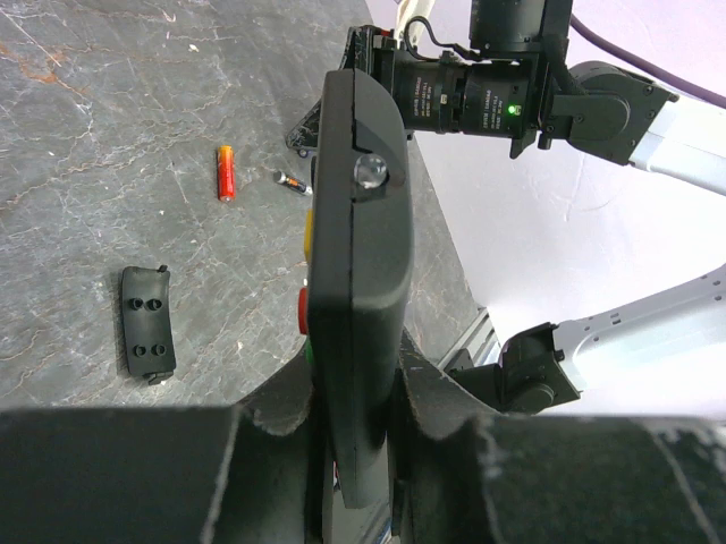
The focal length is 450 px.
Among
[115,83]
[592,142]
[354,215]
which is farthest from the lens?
[592,142]

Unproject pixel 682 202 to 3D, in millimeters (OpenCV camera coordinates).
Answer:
(474, -107, 668)

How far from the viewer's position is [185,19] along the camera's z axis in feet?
1.126

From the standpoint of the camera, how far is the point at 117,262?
0.772ft

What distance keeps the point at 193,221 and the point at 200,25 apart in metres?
0.182

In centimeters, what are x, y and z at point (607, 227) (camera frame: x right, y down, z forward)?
(38.6, -7.4, 71.8)

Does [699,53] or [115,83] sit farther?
[699,53]

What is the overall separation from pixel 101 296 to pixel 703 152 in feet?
1.345

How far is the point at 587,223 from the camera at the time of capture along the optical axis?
2.395 ft

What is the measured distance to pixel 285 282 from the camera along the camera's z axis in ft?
1.153

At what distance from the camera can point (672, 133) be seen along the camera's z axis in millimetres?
322

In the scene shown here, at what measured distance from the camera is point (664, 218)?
683 mm

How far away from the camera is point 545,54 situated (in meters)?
0.320

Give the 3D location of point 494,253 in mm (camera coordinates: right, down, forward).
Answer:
(224, -35, 803)

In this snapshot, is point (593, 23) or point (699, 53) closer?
point (699, 53)

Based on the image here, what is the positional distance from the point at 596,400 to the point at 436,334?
39.1 cm

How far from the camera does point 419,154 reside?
78.0cm

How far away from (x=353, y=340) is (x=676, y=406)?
0.861 m

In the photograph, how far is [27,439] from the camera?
3.2 cm

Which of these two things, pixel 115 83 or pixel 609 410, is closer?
pixel 115 83

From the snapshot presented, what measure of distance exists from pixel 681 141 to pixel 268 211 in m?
0.317

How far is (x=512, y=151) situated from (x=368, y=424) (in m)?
0.335

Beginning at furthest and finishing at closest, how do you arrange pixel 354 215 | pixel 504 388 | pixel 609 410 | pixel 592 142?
pixel 609 410 → pixel 504 388 → pixel 592 142 → pixel 354 215
